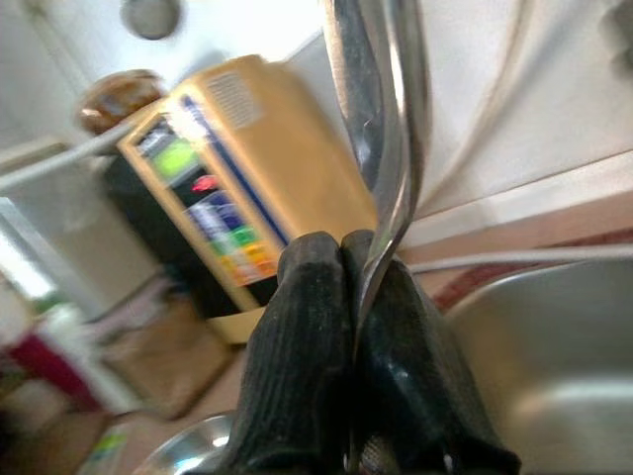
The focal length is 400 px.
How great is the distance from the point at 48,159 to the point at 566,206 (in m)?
0.53

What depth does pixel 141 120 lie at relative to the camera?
1.268ft

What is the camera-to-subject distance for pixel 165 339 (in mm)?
457

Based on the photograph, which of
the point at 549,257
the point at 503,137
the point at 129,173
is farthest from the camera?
the point at 129,173

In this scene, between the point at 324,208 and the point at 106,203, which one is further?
the point at 106,203

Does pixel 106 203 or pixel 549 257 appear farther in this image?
pixel 106 203

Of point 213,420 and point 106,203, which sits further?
point 106,203

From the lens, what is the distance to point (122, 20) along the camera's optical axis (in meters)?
0.55

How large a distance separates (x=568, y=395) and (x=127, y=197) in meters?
0.50

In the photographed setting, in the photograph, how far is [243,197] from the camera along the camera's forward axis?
1.199 ft

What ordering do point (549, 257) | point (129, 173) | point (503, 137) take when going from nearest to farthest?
point (549, 257), point (503, 137), point (129, 173)

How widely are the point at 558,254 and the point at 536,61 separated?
6.53 inches

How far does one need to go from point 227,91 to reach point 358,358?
329 mm

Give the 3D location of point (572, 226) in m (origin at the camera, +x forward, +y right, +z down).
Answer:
(0.357, 0.237, -0.006)

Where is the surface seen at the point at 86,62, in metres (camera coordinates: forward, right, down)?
(0.631, -0.364, -0.272)

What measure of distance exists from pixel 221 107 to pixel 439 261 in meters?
0.27

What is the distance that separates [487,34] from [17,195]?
1.626 feet

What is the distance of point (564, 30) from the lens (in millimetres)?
315

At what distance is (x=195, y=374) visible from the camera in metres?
0.47

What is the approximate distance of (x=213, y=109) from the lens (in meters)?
0.34

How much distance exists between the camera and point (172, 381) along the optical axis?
1.487ft

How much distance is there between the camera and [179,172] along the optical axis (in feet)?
1.28

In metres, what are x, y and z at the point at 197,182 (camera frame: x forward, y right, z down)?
(0.385, -0.113, -0.049)
